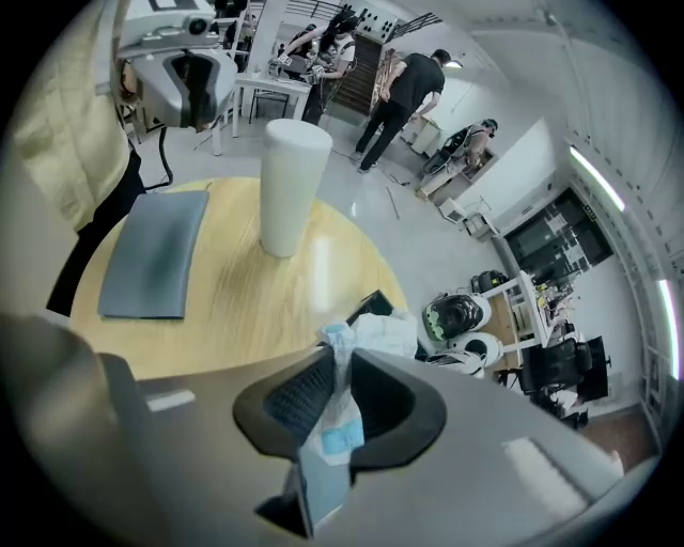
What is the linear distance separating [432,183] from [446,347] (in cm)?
229.3

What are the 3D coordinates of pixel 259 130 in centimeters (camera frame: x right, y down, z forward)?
(-112.9, -183.5, 157.8)

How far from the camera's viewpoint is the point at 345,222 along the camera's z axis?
13.08 inches

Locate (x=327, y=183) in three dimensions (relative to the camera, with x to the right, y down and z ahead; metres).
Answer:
(-0.185, -0.928, 1.598)

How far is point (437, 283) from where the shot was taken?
1.558 m

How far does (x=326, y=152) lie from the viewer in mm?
121

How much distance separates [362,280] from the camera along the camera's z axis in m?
0.284

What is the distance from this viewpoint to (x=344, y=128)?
2.237m

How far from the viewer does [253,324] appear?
184mm

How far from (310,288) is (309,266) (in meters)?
0.038

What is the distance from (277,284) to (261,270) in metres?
0.032

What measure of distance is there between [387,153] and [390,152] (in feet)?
0.287

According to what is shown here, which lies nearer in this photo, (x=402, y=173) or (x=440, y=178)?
(x=440, y=178)

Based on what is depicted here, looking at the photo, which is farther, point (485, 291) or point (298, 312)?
point (485, 291)

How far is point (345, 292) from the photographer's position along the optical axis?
0.259 meters

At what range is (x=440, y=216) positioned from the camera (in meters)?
2.385

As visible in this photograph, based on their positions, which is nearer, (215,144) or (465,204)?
(215,144)
